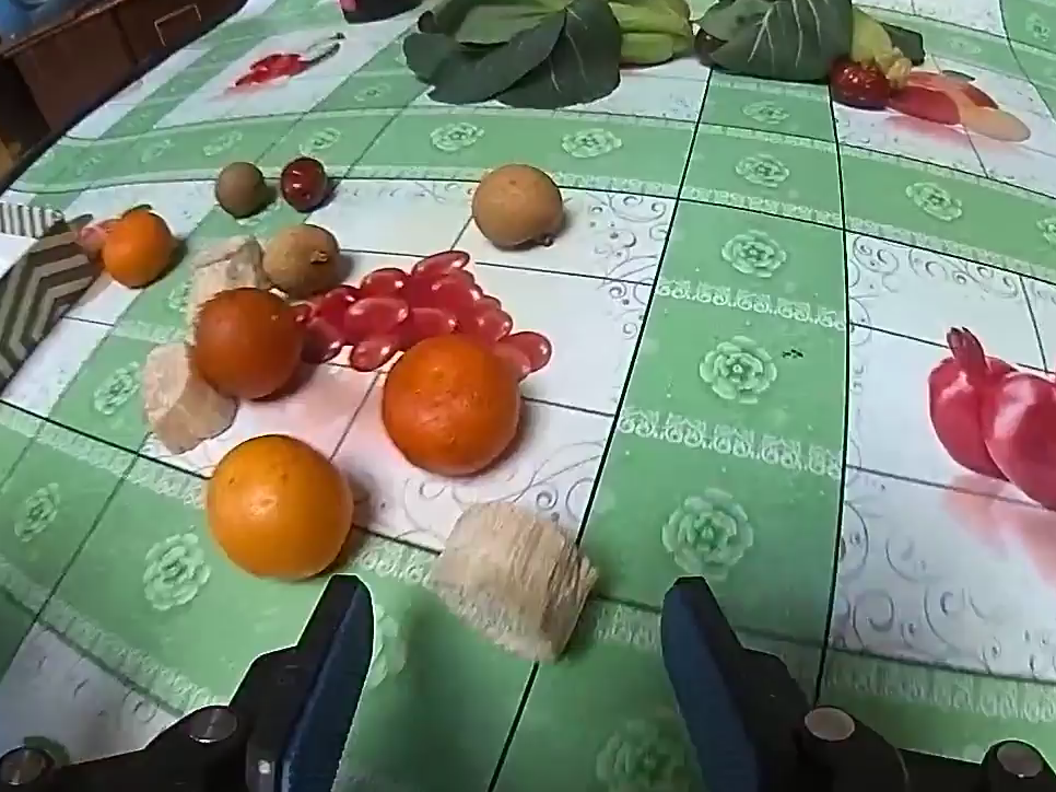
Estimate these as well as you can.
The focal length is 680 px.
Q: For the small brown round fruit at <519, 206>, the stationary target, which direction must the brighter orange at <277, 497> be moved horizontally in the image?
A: right
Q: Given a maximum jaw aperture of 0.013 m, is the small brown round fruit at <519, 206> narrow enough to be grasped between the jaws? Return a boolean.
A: false
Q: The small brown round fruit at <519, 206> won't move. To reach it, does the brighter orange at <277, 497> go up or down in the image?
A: up
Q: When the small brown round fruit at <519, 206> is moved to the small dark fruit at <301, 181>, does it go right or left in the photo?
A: left
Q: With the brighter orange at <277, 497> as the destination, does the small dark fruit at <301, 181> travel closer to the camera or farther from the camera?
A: closer
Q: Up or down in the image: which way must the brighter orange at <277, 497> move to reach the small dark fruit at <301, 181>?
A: up
